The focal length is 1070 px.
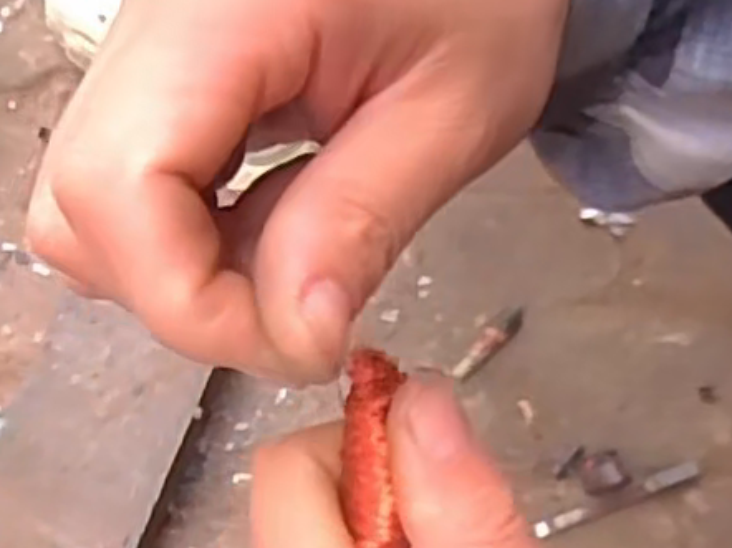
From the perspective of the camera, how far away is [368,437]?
0.644 ft

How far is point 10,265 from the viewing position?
0.76 m

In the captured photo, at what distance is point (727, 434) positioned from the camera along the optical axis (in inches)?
30.52

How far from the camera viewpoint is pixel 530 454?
0.76 metres

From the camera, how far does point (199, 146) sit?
15.2 cm

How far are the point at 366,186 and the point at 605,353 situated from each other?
653mm

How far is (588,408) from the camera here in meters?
0.78

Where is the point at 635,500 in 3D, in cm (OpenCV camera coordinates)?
(18.1, 15.4, 74.8)

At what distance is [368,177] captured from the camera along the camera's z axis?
173 millimetres

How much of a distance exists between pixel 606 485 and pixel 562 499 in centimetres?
3.3

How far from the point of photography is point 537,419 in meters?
0.77

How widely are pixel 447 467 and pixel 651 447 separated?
0.62 m

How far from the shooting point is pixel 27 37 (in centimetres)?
82.8

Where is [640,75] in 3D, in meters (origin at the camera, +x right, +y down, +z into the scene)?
(0.067, -0.049, 0.274)

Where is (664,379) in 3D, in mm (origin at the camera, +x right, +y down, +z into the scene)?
(212, 76, 791)
